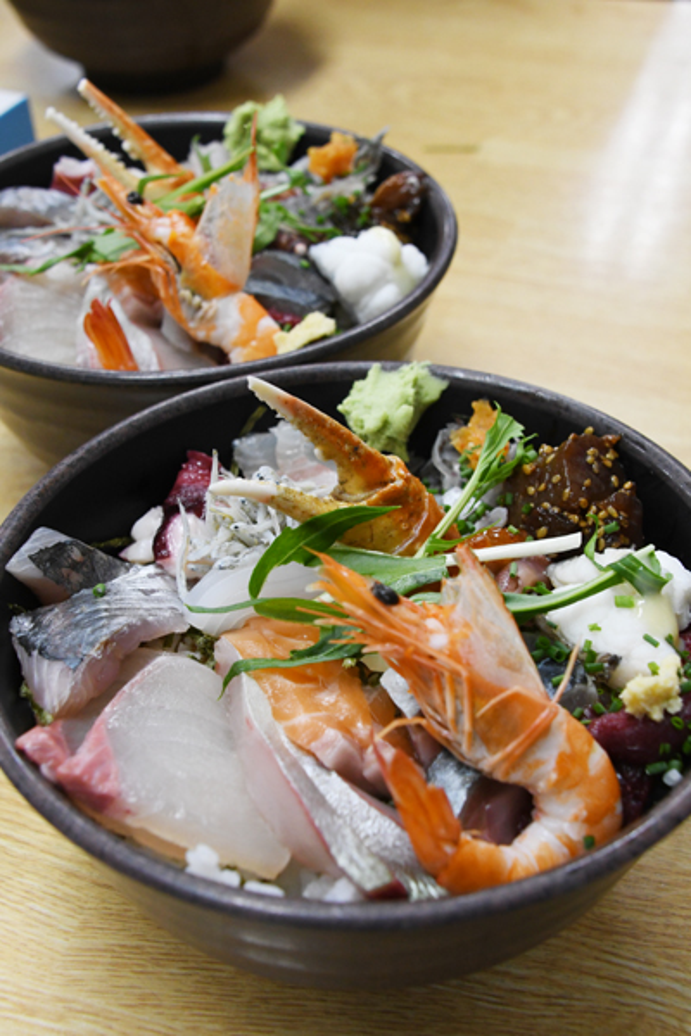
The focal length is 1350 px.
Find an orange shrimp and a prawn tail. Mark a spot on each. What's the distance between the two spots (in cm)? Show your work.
Orange shrimp: pixel (484, 727), depth ~ 30.2 cm
Prawn tail: pixel (422, 812), depth ~ 28.4 cm
Difference across the image ~ 2.1 cm
Depth difference = 30.2 - 28.4 = 1.8 cm
Distance = sqrt(difference across the image**2 + depth difference**2) = sqrt(2.1**2 + 1.8**2) = 2.8 cm
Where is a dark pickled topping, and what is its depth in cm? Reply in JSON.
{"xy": [577, 492], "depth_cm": 35.5}
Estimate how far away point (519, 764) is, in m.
0.300
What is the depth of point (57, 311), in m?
0.465
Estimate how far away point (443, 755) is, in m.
0.311
